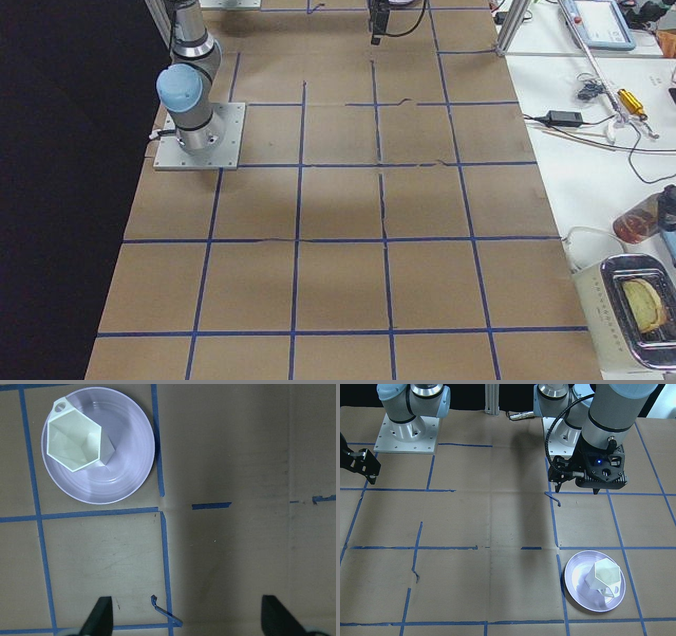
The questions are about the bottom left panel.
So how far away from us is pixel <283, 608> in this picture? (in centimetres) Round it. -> 13
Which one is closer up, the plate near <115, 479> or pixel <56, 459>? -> pixel <56, 459>
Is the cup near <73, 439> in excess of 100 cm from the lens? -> No
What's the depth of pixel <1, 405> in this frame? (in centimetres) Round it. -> 44
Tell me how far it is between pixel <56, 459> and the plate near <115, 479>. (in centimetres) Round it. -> 12
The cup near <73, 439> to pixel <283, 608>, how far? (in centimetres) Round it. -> 40
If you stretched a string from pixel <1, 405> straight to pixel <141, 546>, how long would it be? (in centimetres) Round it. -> 36
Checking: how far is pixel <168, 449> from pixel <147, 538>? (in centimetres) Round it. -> 17
